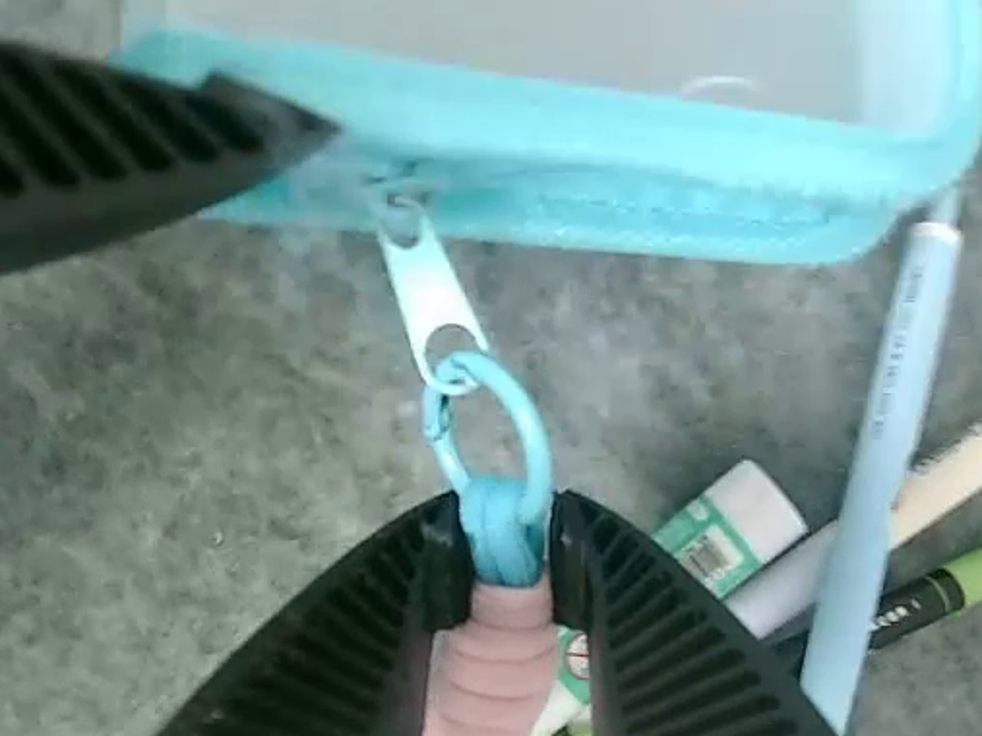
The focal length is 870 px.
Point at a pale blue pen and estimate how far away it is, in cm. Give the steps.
Position in the image: (853, 580)
Opposite edges: (850, 467), (901, 480)
Size in the image = √((901 - 850)² + (480 - 467)²) = 53 px
Actual size ≈ 1.1 cm
Depth = focal length × actual size / size in the image = 870 × 1.1 / 53 = 18.1 cm
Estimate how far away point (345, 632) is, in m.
0.101
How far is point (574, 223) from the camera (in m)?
0.165
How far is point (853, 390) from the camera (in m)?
0.198
